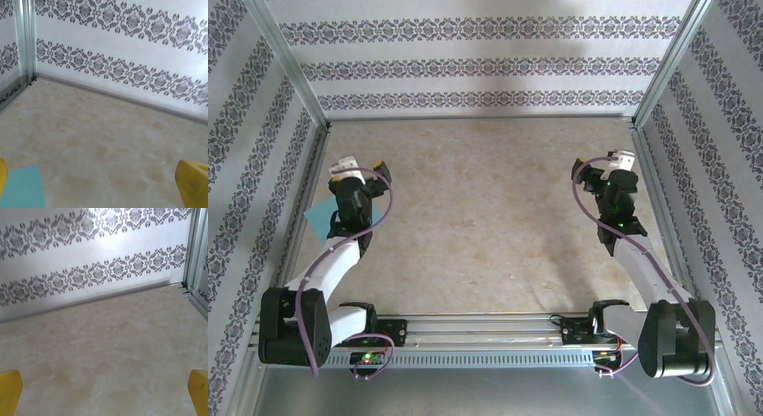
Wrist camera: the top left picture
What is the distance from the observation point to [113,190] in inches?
11.54

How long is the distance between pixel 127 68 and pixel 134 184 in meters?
0.296

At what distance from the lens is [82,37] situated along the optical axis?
0.454 m

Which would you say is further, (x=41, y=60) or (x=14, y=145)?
(x=41, y=60)

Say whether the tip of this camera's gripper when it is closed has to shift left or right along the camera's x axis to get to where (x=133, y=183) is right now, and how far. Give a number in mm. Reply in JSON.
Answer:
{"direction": "right", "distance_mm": 60}

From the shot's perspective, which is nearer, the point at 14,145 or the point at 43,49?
the point at 14,145

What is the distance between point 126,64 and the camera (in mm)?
474

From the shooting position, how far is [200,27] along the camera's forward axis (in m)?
0.394

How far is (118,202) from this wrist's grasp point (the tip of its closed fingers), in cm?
22.7

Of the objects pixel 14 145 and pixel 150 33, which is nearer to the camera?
pixel 14 145

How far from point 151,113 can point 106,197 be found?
0.273 m

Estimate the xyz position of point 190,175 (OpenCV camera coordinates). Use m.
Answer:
(0.041, 0.035, 0.085)

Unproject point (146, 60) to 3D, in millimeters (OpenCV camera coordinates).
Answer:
(110, -113, 459)

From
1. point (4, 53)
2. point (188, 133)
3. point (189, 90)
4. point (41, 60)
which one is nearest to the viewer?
point (4, 53)

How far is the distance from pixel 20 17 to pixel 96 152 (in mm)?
386

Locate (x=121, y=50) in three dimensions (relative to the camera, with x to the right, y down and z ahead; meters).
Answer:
(0.046, -0.141, 0.455)

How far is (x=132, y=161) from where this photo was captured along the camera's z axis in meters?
0.349

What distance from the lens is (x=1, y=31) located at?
385 mm

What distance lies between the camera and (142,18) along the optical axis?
404mm

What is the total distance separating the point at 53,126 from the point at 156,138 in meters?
0.241

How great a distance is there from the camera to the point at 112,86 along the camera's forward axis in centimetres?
52.0

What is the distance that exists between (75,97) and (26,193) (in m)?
0.276

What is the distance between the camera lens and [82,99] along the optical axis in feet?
1.549

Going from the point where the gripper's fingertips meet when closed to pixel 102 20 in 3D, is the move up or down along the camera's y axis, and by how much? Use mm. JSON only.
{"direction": "up", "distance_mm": 241}

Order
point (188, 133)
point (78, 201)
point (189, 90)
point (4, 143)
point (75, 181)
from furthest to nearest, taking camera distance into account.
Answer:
point (189, 90), point (188, 133), point (4, 143), point (75, 181), point (78, 201)

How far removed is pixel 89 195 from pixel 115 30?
37.1 cm

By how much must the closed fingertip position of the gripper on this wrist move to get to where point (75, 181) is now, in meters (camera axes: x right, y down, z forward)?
(-0.041, 0.099, 0.197)
